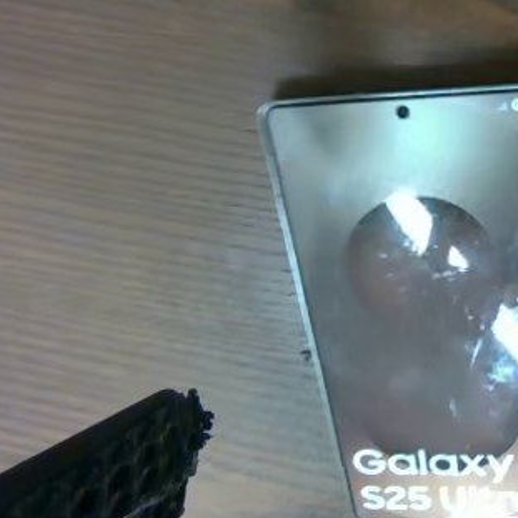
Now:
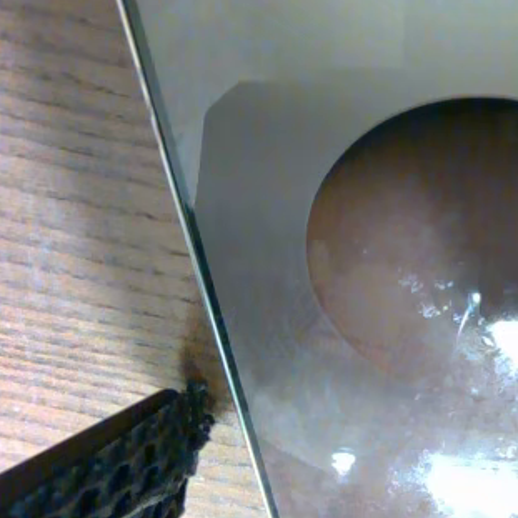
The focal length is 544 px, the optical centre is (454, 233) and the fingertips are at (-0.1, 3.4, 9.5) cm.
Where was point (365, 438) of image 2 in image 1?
[378, 361]
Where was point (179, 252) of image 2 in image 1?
[287, 270]
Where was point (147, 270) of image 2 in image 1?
[274, 280]
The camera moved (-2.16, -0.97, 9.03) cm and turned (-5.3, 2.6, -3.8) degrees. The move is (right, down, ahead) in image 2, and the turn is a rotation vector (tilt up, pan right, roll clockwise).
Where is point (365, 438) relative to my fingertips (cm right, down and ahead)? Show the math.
Same point in image 1: (378, 361)
Lens distortion: small
Without the rotation = (378, 361) rotated by (5.3, -2.6, 3.8) degrees = (348, 304)
Disparity in y = 304 − 438 = -134 px
Pixels from centre = 304 − 233 = 71 px
Depth = (focal length × move down − pixels from centre × move ahead) ÷ disparity = (544 × (-0.97) − 71 × 9.03) ÷ (-134) = (-527.68 − 641.13) ÷ (-134) = -1168.81 ÷ (-134) = 8.7 cm
Right of the camera = (x − centre x) × depth ÷ focal length = (365 − 454) × 8.7 ÷ 544 = -1.4 cm
Down from the camera = (y − centre y) × depth ÷ focal length = (438 − 233) × 8.7 ÷ 544 = 3.3 cm
Offset = (right, down, depth) − fingertips = (-1.4, 3.3, 8.7) − (-0.1, 3.4, 9.5) = (-1.3, -0.1, -0.8) cm
Is that point where the fingertips would close? yes
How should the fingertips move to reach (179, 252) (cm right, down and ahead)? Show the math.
Same point in image 1: (287, 270)
Lens distortion: small
Without the rotation = (287, 270) rotated by (5.3, -2.6, 3.8) degrees = (259, 208)
Disparity in x = 259 − 179 = 80 px
Pixels from centre = 259 − 454 = -195 px
Depth = (focal length × move right − pixels from centre × move ahead) ÷ disparity = (544 × (-2.16) − (-195) × 9.03) ÷ 80 = (-1175.04 − (-1760.85)) ÷ 80 = 585.81 ÷ 80 = 7.3 cm
Right of the camera = (x − centre x) × depth ÷ focal length = (179 − 454) × 7.3 ÷ 544 = -3.7 cm
Down from the camera = (y − centre y) × depth ÷ focal length = (252 − 233) × 7.3 ÷ 544 = 0.3 cm
Offset = (right, down, depth) − fingertips = (-3.7, 0.3, 7.3) − (-0.1, 3.4, 9.5) = (-3.6, -3.1, -2.2) cm
Is that point where the fingertips would close? no
